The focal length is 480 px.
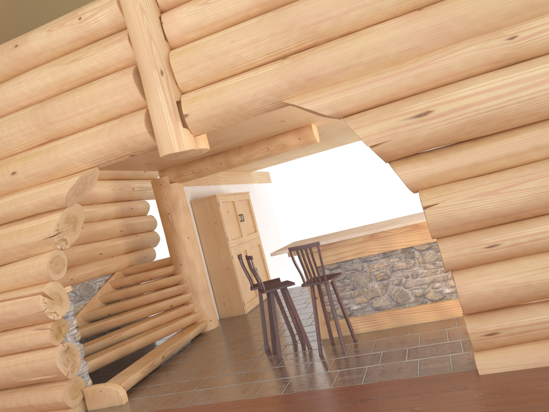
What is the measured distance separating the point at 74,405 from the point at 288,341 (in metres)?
2.75

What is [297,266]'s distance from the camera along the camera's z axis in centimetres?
560

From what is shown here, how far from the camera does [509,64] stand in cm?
402

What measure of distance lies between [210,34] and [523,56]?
2.92 meters

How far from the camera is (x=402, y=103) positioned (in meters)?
4.21

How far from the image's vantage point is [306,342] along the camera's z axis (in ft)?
19.5

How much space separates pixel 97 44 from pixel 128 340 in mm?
4320

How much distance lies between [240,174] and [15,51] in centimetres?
743

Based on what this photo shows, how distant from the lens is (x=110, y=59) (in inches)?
202

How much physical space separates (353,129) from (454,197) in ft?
3.45

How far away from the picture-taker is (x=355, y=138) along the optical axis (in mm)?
11395

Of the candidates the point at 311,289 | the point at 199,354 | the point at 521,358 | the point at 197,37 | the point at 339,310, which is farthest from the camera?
the point at 199,354

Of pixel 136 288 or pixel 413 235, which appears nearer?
pixel 413 235

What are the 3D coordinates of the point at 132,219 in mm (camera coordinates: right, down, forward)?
(-2862, 275, 9561)

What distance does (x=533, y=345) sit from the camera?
3.97 m

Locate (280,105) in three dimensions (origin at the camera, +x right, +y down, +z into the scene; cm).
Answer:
(6, -98, 465)

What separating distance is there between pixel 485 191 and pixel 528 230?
0.47 m

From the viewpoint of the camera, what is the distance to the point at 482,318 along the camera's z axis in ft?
13.5

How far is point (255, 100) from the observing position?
4.61m

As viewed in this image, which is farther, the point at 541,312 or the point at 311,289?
the point at 311,289

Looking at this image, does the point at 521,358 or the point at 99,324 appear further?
the point at 99,324

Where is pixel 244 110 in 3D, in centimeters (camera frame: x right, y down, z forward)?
(-29, -94, 469)

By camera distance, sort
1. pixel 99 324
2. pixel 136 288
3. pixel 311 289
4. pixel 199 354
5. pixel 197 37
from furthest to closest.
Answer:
pixel 136 288, pixel 99 324, pixel 199 354, pixel 311 289, pixel 197 37
